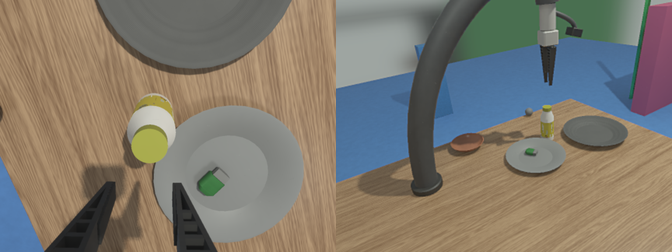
The 3D distance between the bottle at [151, 128] and the plate at [247, 164] comes to 19.0 centimetres.
Seen from the camera, the plug at [213, 181] lies at a depth of 36.0 centimetres.
The depth of the plate at [247, 164] is 37.0 centimetres.
The camera depth at the bottle at [151, 128] is 23.0 centimetres.
The spot at pixel [105, 117] appears at a camera distance of 35.4 centimetres.
The spot at pixel [256, 146] sits 36.4 centimetres from the camera.
Seen from the camera, the spot at pixel [154, 140] lies at a depth of 23.1 centimetres.
